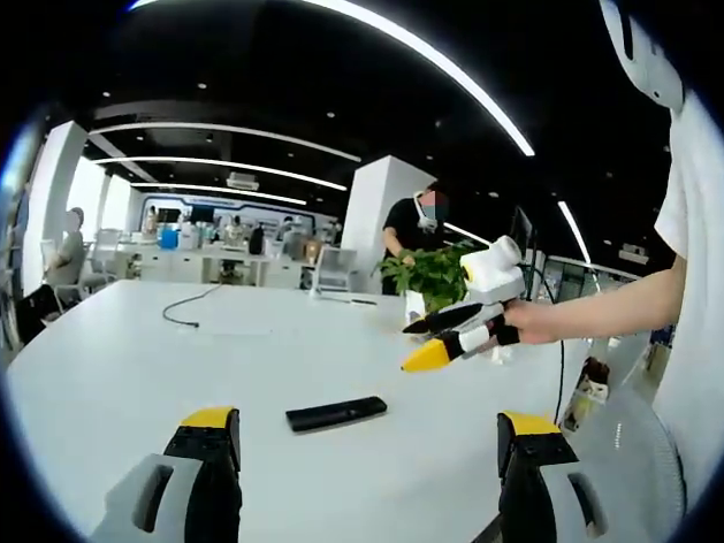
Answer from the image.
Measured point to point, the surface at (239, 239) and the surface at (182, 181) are 269 centimetres apart.
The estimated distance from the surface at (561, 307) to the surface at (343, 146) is 369 centimetres.
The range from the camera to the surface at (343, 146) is 331 centimetres.
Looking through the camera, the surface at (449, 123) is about 232 centimetres away.
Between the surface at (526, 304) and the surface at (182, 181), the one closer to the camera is the surface at (526, 304).
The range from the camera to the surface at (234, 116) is 241 centimetres.
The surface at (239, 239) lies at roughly 364 centimetres from the camera.
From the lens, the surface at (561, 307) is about 20 centimetres away.
